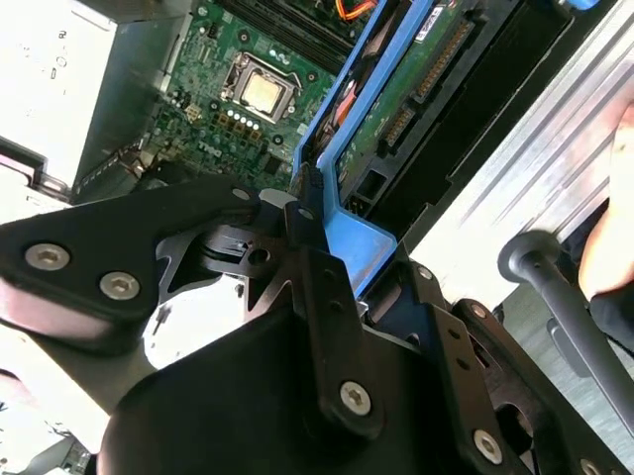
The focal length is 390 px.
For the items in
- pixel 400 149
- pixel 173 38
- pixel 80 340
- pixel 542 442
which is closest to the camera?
pixel 80 340

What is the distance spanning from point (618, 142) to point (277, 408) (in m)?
0.53

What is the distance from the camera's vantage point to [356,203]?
0.459ft

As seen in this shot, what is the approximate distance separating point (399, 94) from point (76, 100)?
0.805 feet

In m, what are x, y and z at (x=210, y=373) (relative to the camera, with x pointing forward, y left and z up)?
(0.066, 0.018, -0.023)

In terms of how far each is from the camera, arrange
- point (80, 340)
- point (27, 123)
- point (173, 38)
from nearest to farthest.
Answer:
point (80, 340), point (27, 123), point (173, 38)

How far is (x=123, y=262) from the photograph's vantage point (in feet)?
0.24

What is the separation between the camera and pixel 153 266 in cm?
7.7

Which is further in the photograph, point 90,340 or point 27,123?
point 27,123

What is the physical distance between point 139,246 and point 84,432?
0.03 m

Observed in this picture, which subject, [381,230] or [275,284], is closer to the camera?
[275,284]

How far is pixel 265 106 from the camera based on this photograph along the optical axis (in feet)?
1.32

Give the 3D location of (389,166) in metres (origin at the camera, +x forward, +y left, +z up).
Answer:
(0.132, -0.025, 0.023)

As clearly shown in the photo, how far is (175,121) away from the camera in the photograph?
16.45 inches

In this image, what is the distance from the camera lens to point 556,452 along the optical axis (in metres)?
0.08

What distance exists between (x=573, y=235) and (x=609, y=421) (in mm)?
2162

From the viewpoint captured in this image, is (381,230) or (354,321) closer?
(354,321)

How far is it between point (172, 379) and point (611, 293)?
667mm

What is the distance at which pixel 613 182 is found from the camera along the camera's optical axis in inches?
18.24

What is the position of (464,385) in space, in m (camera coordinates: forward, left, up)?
(0.081, -0.031, -0.031)

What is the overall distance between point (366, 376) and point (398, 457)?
0.01 meters

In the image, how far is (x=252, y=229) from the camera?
10.8cm

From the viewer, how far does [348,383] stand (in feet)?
0.22
